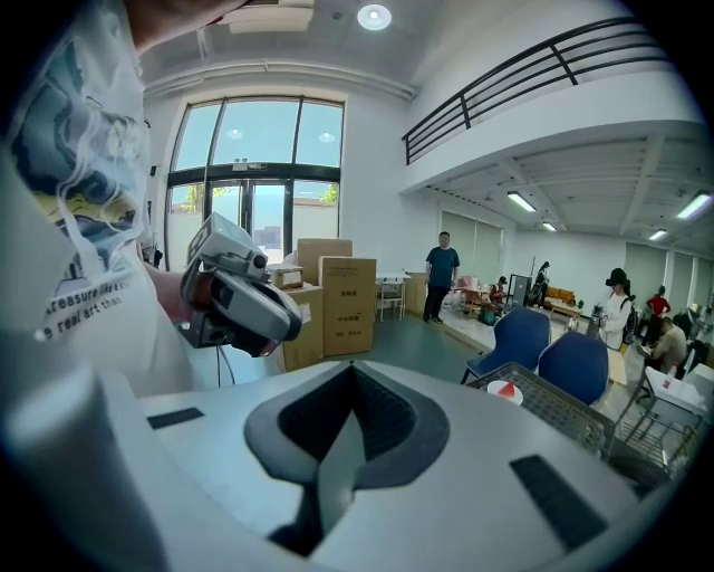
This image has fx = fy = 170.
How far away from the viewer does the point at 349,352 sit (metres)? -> about 1.87 m
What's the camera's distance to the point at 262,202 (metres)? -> about 2.85 m
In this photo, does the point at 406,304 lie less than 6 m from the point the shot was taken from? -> yes
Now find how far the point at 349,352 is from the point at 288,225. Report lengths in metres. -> about 2.57 m
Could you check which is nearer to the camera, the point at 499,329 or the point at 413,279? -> the point at 499,329
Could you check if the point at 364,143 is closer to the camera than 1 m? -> no
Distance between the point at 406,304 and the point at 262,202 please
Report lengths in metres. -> about 3.66 m
